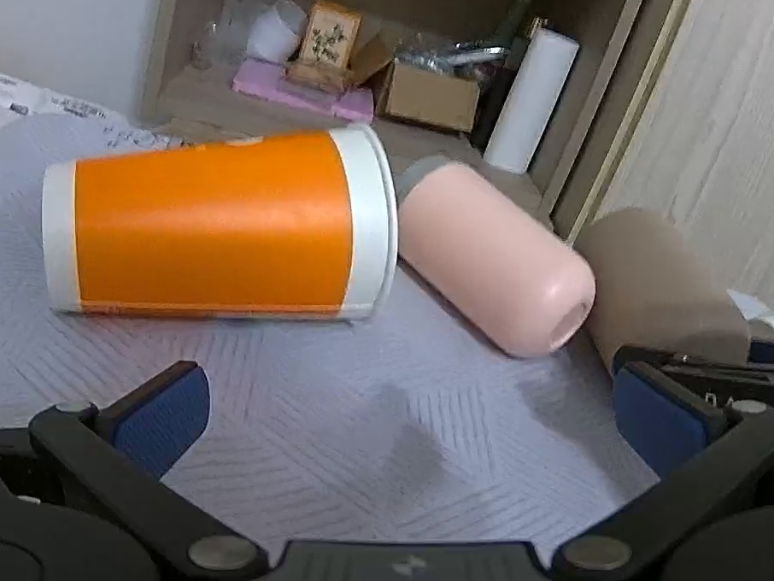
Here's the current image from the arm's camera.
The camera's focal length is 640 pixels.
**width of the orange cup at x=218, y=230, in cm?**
Maybe 7.0 cm.

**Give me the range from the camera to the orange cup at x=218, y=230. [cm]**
The camera is 23.0 cm from the orange cup at x=218, y=230.

